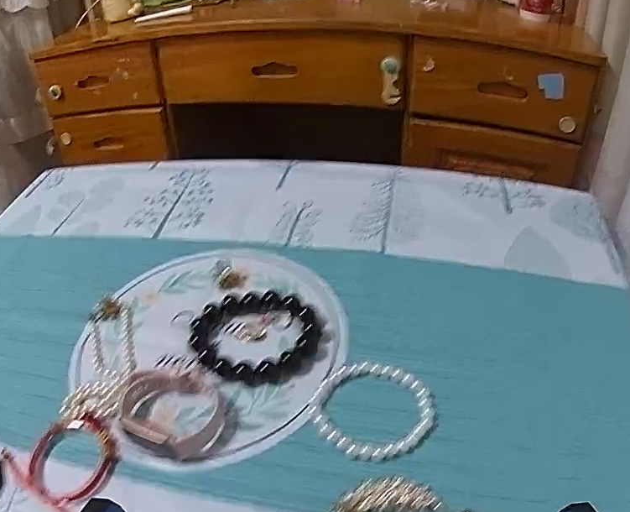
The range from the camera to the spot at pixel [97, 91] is 106cm.
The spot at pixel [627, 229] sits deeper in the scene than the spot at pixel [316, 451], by 36cm.
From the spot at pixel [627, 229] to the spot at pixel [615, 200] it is 12cm.
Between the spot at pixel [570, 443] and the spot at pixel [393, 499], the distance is 12cm.
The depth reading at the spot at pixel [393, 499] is 26cm.
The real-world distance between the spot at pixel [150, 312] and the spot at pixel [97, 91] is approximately 87cm.
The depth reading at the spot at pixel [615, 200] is 75cm.
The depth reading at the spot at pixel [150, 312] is 39cm.
